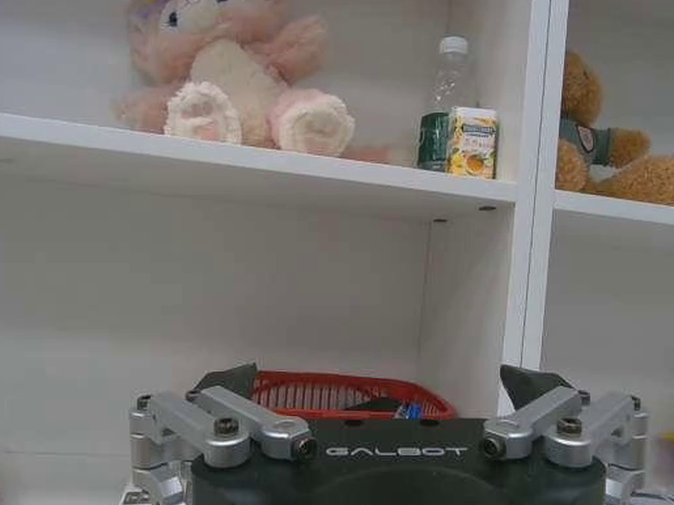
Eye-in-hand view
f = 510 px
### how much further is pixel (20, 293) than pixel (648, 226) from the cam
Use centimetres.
10.4 cm

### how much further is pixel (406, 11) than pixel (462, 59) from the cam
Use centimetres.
12.5 cm

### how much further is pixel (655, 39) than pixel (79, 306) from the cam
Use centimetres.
13.0 cm

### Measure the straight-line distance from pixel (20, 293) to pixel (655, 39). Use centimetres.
94.9 cm

